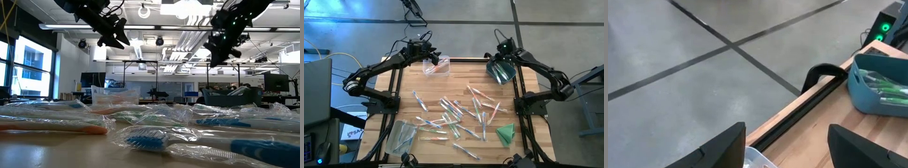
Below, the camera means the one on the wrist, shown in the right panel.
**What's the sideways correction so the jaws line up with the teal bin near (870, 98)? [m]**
Right 0.205 m

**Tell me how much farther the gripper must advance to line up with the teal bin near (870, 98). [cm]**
~31.9 cm

